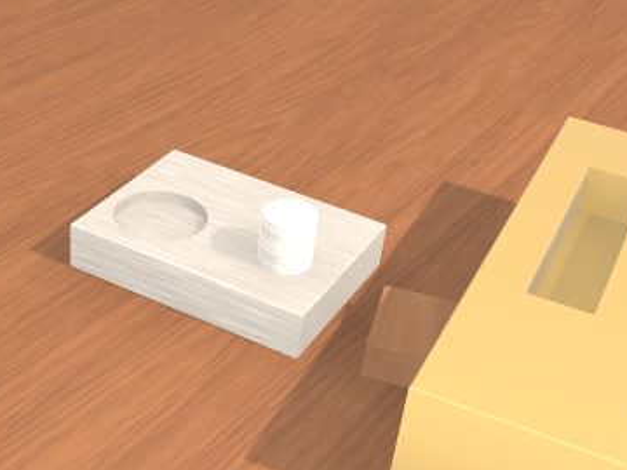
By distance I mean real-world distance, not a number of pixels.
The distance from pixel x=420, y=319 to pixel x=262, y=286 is 2.0 in.
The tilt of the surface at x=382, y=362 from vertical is 0°.
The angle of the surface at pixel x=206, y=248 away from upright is 90°.
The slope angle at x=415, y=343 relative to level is 0°.
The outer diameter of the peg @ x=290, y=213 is 0.7 in.
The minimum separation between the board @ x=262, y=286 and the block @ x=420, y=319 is 0.5 in.
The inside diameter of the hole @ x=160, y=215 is 1.2 in.
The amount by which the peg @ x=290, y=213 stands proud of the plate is 0.7 in.
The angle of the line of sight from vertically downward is 58°.
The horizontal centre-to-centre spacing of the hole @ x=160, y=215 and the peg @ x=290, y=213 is 1.8 in.
